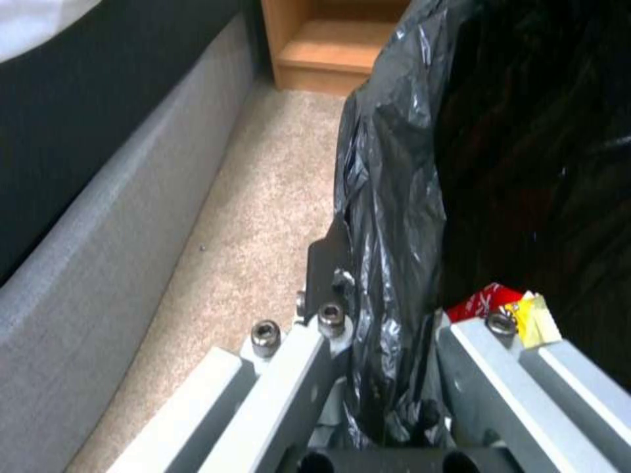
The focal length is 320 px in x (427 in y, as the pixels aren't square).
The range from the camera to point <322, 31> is 84.2 centimeters.
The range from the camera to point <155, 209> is 48.2 centimeters.
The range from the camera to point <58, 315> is 35.0 centimeters.
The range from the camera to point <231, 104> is 70.7 centimeters.
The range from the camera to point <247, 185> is 64.2 centimeters.
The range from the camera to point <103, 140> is 40.3 centimeters.
